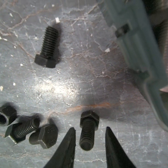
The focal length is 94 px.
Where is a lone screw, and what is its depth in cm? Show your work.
Pixel: (47, 46)
Opposite edges: (44, 66), (54, 28)
Apparent size = √((54 − 44)² + (66 − 28)²) = 39 px
True size ≈ 3.2 cm
Depth = focal length × true size / apparent size = 94 × 3.2 / 39 = 7.7 cm
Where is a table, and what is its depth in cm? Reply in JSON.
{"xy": [60, 87], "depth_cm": 10.6}
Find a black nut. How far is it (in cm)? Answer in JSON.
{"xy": [3, 115], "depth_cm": 11.0}
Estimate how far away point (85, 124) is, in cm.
9.8
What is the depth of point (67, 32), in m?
0.089
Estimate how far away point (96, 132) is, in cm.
12.1
